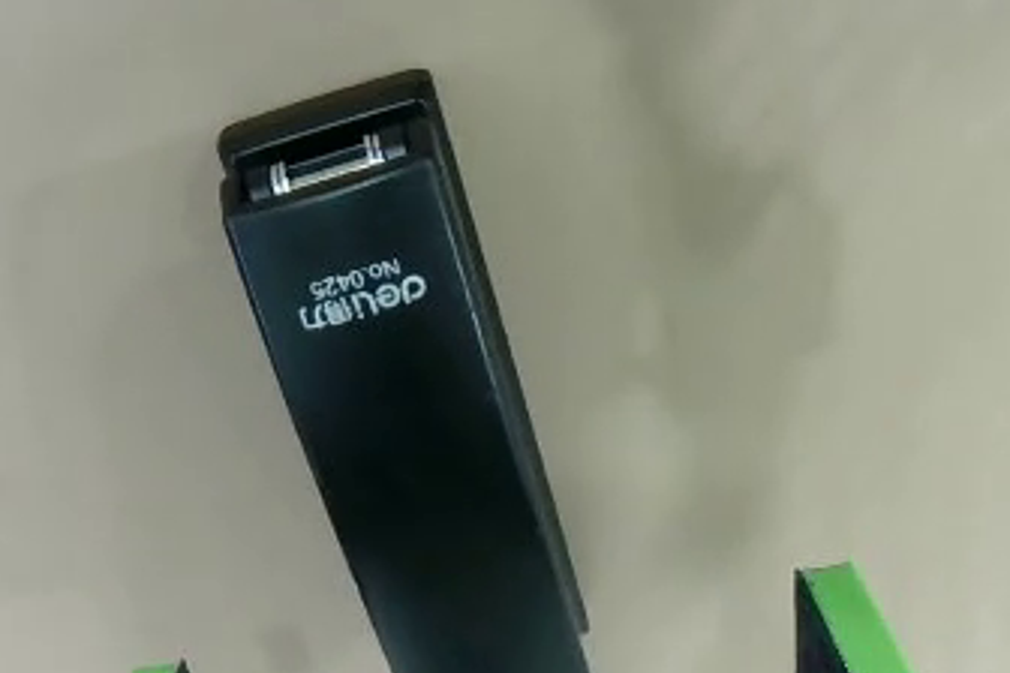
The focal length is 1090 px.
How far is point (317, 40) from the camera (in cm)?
15.2
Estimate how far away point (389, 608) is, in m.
0.148
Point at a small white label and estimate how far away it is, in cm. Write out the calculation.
Location: (365, 292)
Opposite edges: (300, 309), (422, 278)
Apparent size = √((422 - 300)² + (309 - 278)²) = 126 px
Physical size ≈ 1.6 cm
Distance from the camera = focal length × physical size / apparent size = 1090 × 1.6 / 126 = 13.8 cm
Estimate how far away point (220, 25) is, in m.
0.149
